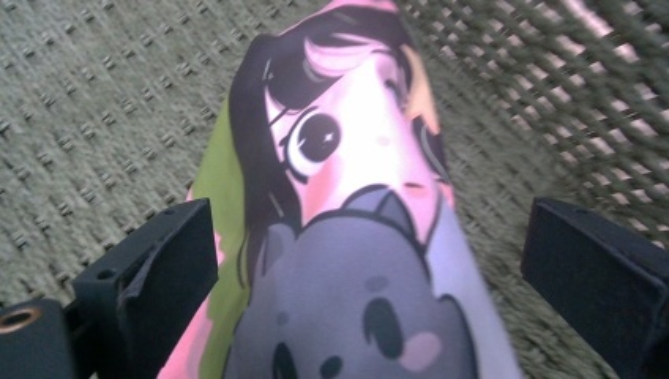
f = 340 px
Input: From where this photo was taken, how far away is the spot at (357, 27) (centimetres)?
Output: The z-distance from the camera to the spot at (357, 27) is 12.2 centimetres.
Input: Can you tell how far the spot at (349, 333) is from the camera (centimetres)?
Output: From where the picture was taken, the spot at (349, 333) is about 6.0 centimetres away.
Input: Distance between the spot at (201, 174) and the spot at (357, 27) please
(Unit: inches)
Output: The spot at (357, 27) lies at a distance from the spot at (201, 174) of about 3.2 inches.
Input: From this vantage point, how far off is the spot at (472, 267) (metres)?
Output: The camera is separated from the spot at (472, 267) by 0.073 metres.
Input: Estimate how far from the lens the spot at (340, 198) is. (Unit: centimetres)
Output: The camera sees the spot at (340, 198) at a depth of 7.6 centimetres.
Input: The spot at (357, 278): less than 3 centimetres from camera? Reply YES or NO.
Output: NO.
